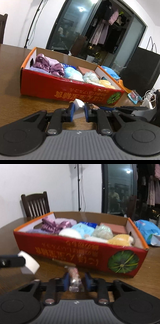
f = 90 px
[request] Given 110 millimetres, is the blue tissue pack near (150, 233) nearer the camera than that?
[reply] nope
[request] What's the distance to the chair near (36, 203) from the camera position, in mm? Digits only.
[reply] 860
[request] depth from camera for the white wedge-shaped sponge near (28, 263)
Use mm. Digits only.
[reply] 126
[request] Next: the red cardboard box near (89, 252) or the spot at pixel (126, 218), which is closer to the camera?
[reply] red cardboard box near (89, 252)
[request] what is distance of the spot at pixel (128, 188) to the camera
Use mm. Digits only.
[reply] 1375
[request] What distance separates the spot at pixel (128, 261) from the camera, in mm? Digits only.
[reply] 144
